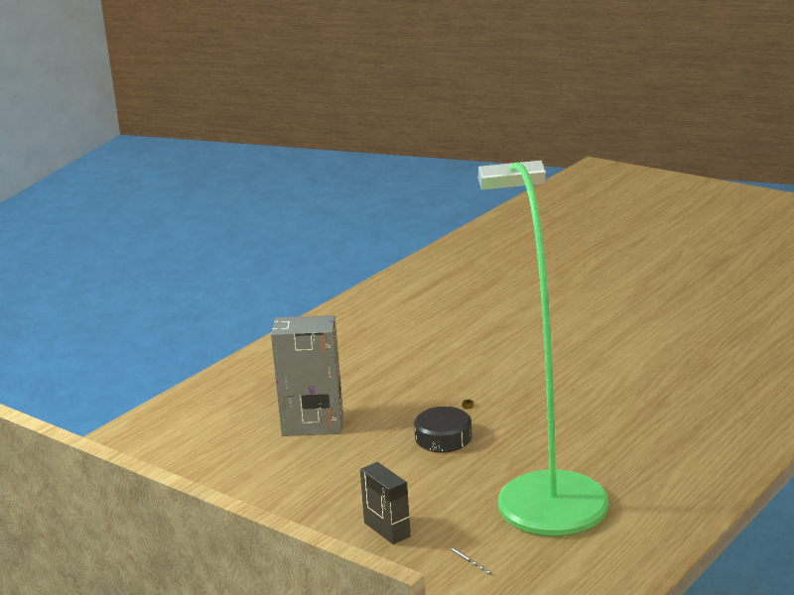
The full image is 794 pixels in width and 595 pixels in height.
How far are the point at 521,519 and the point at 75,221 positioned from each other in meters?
3.37

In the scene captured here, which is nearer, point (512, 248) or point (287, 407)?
point (287, 407)

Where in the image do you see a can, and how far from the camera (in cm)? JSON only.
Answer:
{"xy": [443, 429], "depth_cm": 208.6}

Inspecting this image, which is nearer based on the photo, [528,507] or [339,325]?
[528,507]

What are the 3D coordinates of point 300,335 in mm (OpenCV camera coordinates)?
(-141, 56, 2096)

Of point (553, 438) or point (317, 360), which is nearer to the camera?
point (553, 438)

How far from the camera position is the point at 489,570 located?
5.949 ft

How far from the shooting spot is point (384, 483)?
6.117 feet

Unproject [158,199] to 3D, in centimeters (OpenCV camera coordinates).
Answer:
(-85.2, -34.9, 511.5)

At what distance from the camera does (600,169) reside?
10.415 ft

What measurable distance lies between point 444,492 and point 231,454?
339mm

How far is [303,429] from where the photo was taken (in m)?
2.16

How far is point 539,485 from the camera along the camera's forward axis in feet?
6.45

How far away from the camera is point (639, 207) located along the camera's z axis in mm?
2946

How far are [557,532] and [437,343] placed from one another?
0.61 m

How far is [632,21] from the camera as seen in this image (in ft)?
15.95

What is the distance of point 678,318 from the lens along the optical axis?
2458mm

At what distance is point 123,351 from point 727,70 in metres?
2.23
